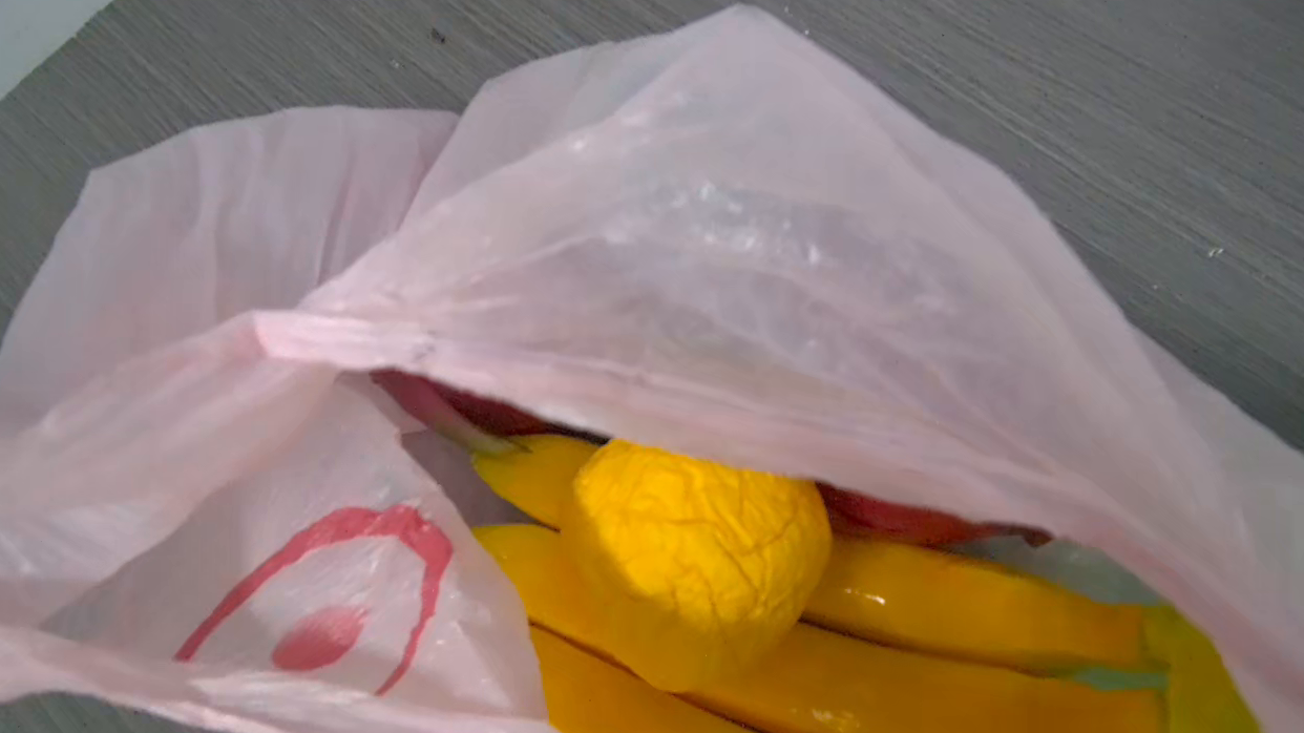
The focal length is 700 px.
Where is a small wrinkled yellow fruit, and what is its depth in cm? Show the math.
Location: (692, 544)
Edge pixels: (565, 548), (807, 600)
Size in the image = sqrt((807 - 565)^2 + (600 - 548)^2) = 248 px
Physical size ≈ 6.1 cm
Distance = focal length * physical size / size in the image = 700 * 6.1 / 248 = 17.2 cm
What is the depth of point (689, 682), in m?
0.18
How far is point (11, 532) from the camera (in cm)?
10.8
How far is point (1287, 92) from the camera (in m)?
0.29
